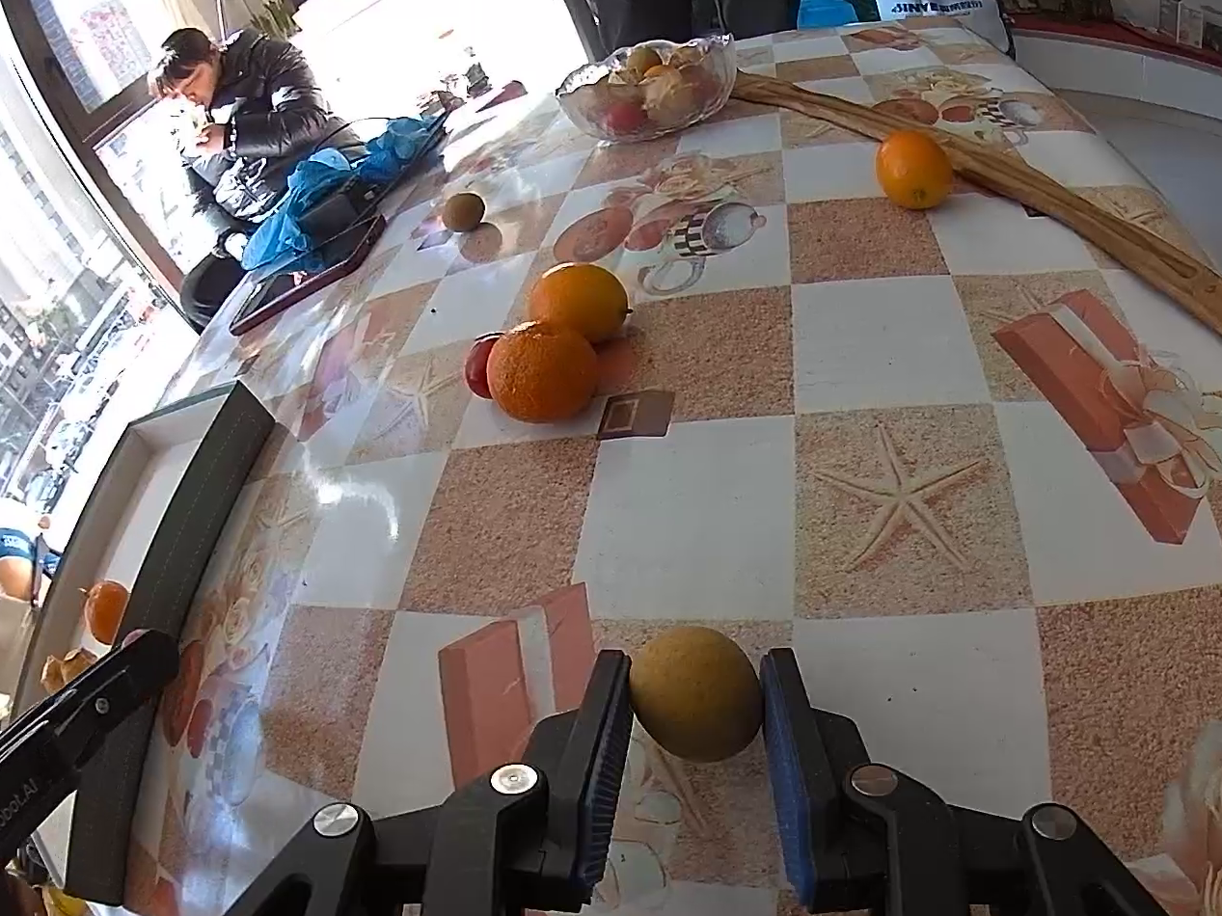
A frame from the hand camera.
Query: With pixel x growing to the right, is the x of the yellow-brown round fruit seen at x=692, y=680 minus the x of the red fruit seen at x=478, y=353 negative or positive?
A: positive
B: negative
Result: A
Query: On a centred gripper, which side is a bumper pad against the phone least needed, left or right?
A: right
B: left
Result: A
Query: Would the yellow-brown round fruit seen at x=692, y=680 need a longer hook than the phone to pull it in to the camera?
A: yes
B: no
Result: B
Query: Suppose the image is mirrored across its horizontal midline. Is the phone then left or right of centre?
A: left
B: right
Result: A
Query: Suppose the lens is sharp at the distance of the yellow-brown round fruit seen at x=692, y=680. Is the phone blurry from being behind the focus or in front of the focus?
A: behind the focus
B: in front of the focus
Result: A
